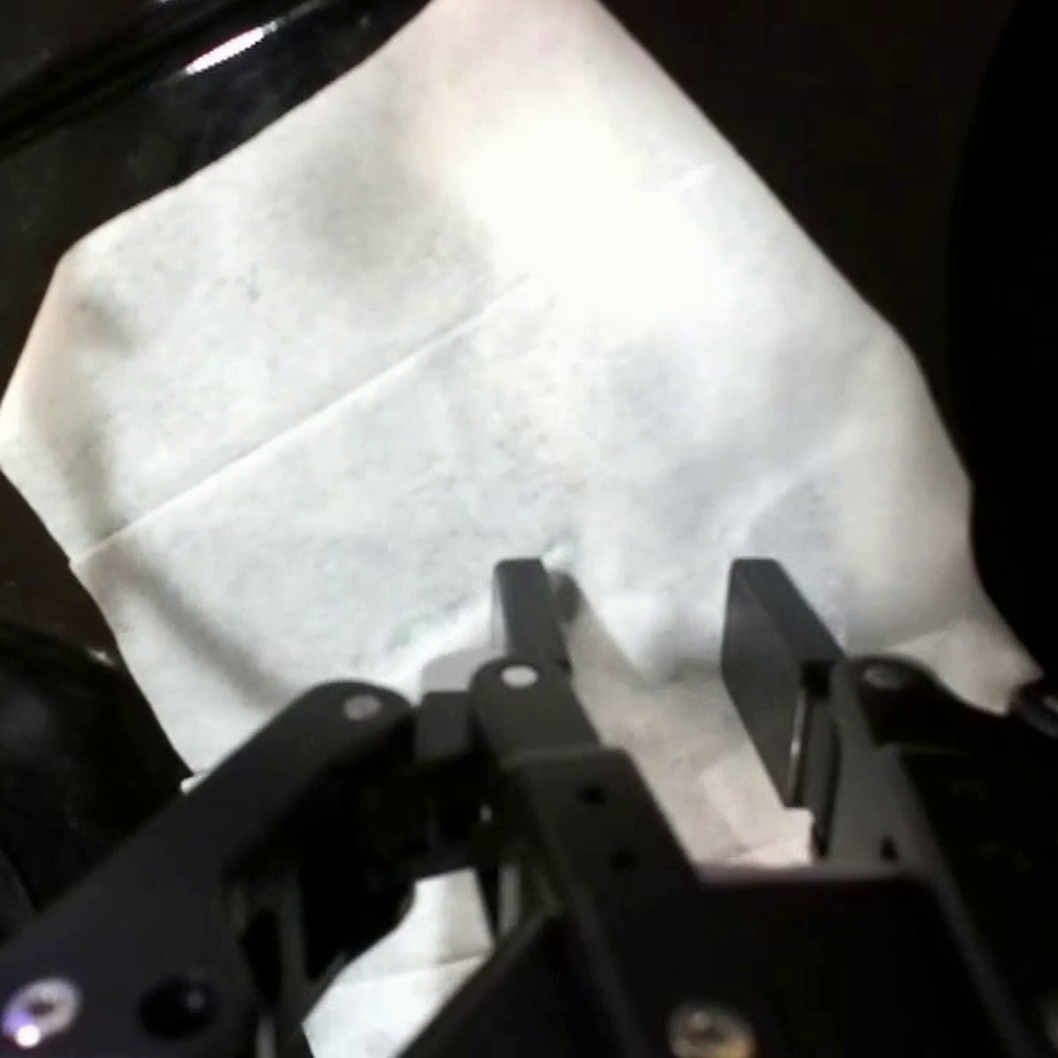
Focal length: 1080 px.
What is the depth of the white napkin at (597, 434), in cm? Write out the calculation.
Physical span ≈ 13.5 cm
Endpoints: (166, 728), (835, 272)
Span in the image = √((835 - 166)² + (728 - 272)²) = 810 px
Depth = focal length × physical span / span in the image = 1080 × 13.5 / 810 = 18.0 cm
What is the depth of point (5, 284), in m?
0.19
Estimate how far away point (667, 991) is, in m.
0.07
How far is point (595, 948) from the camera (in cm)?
7.6
